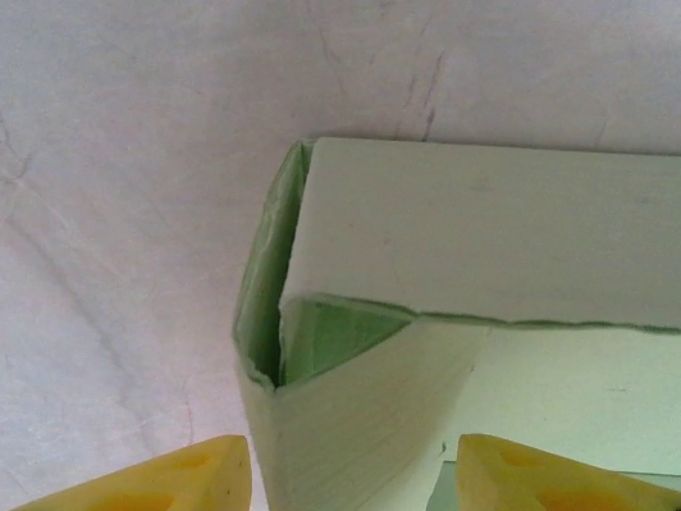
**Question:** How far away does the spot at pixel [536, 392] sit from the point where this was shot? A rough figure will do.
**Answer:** That's 12 centimetres.

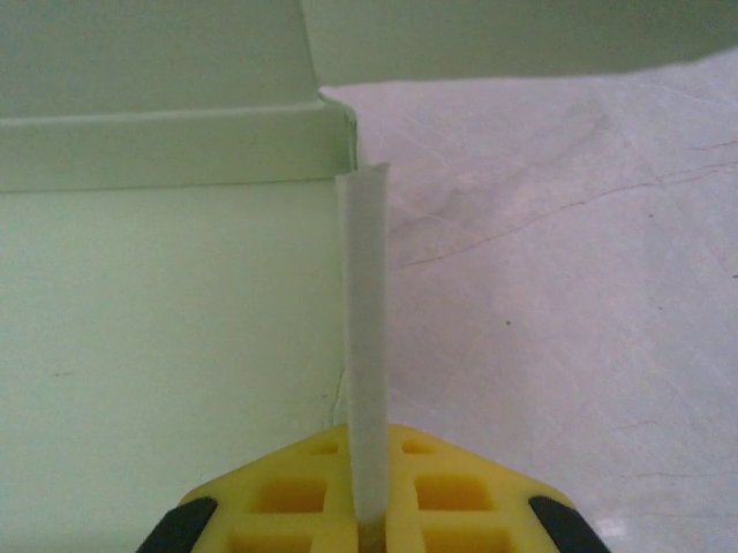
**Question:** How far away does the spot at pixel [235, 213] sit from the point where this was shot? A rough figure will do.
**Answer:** That's 14 centimetres.

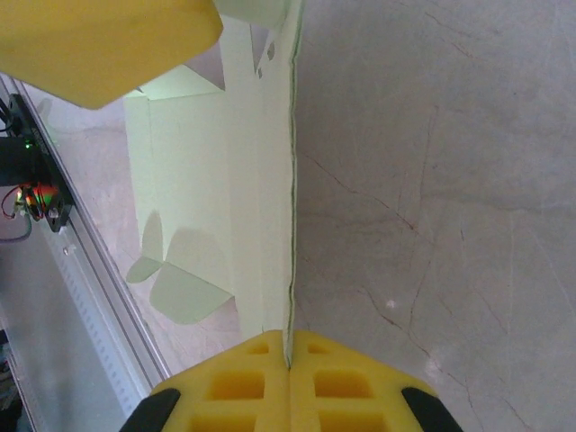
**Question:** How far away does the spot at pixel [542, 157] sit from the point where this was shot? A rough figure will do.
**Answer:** That's 14 centimetres.

